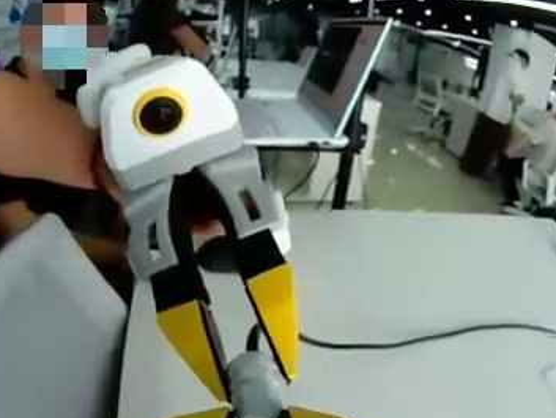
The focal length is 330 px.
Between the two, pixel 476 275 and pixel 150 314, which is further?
pixel 476 275

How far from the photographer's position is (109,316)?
1.172 ft

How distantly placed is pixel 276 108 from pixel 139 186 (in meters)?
0.629

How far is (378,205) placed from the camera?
2463 mm

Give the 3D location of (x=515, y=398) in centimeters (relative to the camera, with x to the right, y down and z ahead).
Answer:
(33.1, 23.6, 31.1)

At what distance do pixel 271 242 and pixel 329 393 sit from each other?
0.829 feet

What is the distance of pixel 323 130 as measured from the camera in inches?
24.63

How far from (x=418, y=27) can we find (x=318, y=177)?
4156 millimetres

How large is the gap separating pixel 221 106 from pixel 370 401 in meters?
0.329

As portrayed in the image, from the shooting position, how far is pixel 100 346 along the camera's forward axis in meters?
0.321

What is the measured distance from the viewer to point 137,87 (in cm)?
14.7

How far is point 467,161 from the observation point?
3.326 meters

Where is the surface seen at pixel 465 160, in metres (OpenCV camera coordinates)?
(2.123, -0.603, 3.350)

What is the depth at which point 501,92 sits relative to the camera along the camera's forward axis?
2.741m

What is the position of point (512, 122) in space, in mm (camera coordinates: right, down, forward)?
(2417, -960, 2745)

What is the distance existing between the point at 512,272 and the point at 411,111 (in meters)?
4.525

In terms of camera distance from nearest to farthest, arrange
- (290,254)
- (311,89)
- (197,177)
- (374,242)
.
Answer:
(197,177)
(290,254)
(374,242)
(311,89)

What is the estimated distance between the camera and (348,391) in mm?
325

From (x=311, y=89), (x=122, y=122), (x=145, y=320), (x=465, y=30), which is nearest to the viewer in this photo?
(x=122, y=122)

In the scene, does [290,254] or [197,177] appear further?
[290,254]

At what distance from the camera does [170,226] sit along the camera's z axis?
173mm

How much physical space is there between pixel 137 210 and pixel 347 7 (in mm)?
5350

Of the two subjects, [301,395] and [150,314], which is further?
[150,314]
